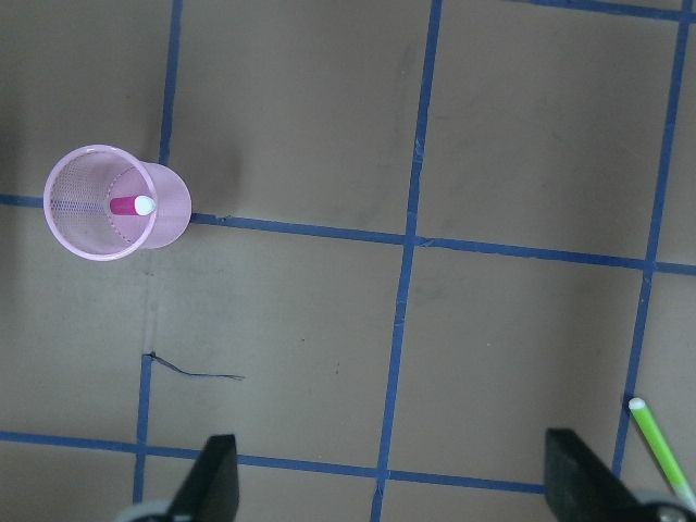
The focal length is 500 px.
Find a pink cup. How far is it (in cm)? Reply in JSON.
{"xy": [95, 174], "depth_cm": 43.6}
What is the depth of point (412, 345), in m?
0.504
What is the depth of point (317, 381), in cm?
50.6
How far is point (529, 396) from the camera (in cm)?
50.9
